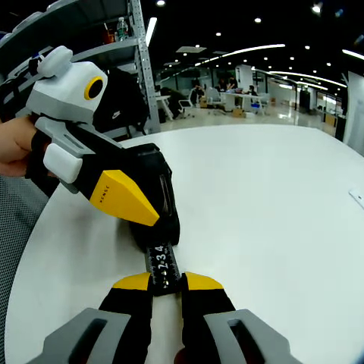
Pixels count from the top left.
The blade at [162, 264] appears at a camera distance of 4.9 inches.
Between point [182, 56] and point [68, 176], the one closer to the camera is point [68, 176].
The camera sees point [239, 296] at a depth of 4.0 inches.
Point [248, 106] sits 162.1 inches from the camera.
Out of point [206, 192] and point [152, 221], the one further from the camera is point [206, 192].
